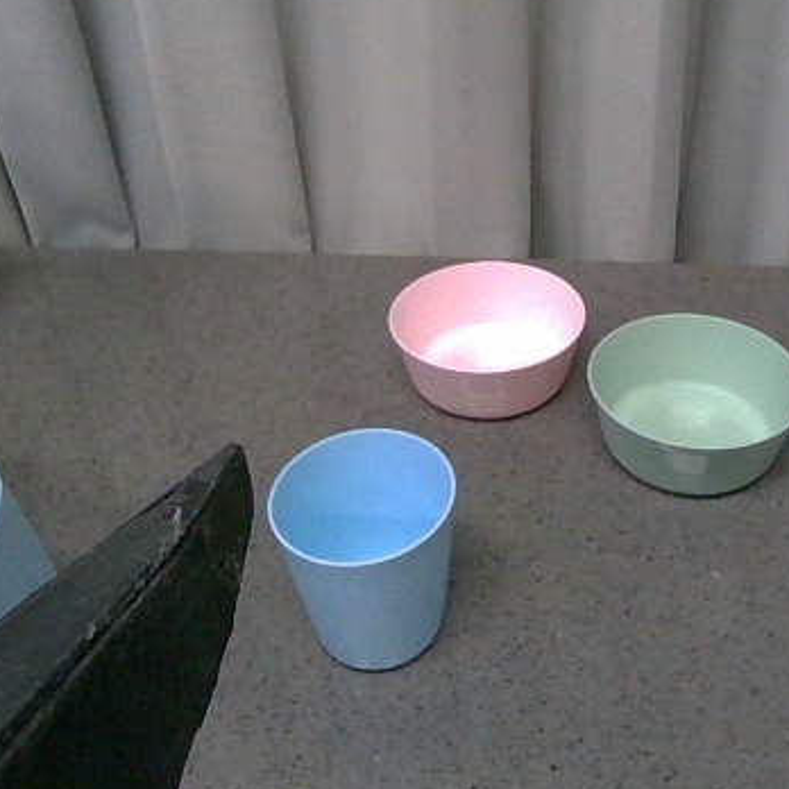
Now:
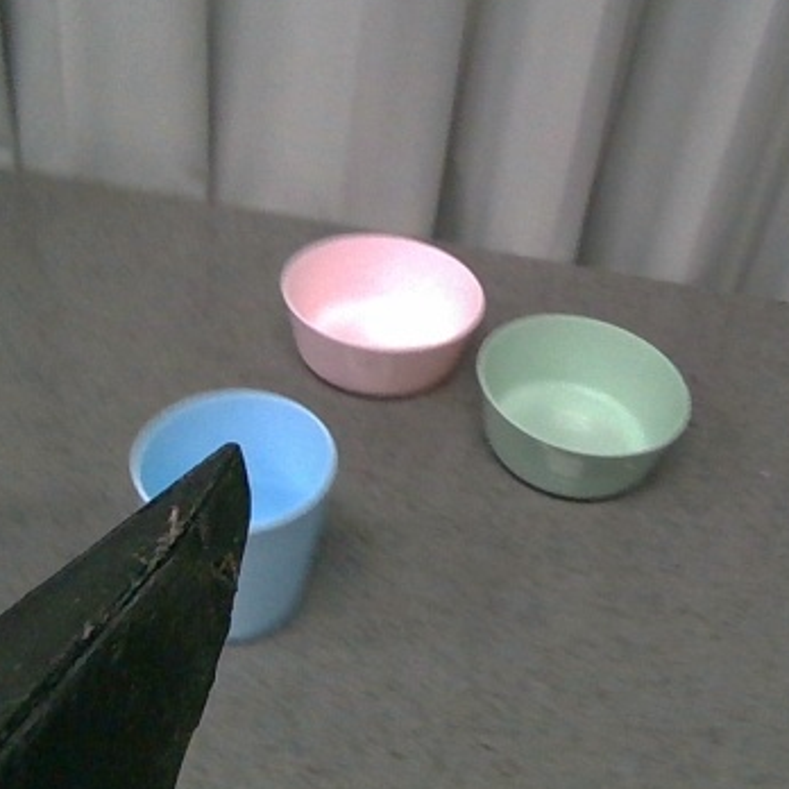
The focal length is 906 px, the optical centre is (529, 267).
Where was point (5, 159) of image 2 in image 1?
[127, 242]
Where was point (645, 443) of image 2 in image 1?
[766, 431]
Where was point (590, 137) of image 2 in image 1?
[670, 133]
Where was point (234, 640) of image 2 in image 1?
[382, 667]
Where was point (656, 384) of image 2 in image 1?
[769, 370]
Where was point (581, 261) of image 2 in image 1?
[681, 258]
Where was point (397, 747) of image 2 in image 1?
[555, 759]
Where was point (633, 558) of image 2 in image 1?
[770, 549]
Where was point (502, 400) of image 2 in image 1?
[615, 406]
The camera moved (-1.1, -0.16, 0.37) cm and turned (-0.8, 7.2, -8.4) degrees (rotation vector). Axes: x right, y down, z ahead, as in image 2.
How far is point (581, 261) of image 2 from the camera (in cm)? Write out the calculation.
In image 1: (681, 258)
Lens distortion: small
With the camera's turn undone = (681, 258) rotated by (0.8, -7.2, 8.4) degrees = (567, 259)
Parallax in x = 567 − 581 = -14 px
Pixels from centre = 567 − 529 = 38 px
Depth = (focal length × move right − pixels from centre × move ahead) ÷ parallax = (906 × (-1.1) − 38 × 0.37) ÷ (-14) = (-996.6 − 14.06) ÷ (-14) = -1010.66 ÷ (-14) = 72.2 cm
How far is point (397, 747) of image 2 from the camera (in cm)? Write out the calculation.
In image 1: (555, 759)
Lens distortion: small
With the camera's turn undone = (555, 759) rotated by (0.8, -7.2, 8.4) degrees = (370, 737)
Parallax in x = 370 − 397 = -27 px
Pixels from centre = 370 − 529 = -159 px
Depth = (focal length × move right − pixels from centre × move ahead) ÷ parallax = (906 × (-1.1) − (-159) × 0.37) ÷ (-27) = (-996.6 − (-58.83)) ÷ (-27) = -937.77 ÷ (-27) = 34.7 cm
